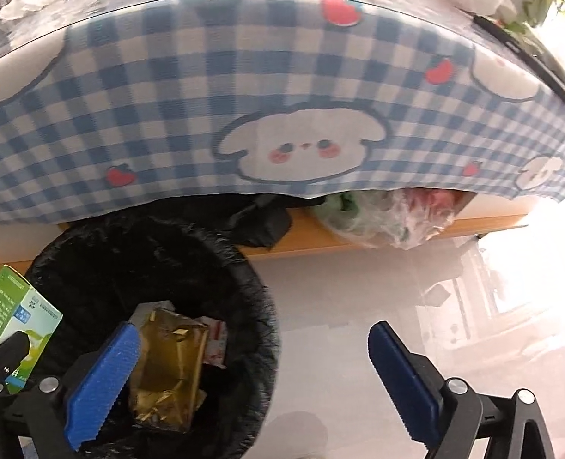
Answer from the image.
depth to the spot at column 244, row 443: 172 millimeters
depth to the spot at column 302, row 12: 112 millimeters
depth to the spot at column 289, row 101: 161 millimeters
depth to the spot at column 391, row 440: 386 millimeters
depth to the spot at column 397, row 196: 320 millimeters
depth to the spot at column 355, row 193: 336 millimeters
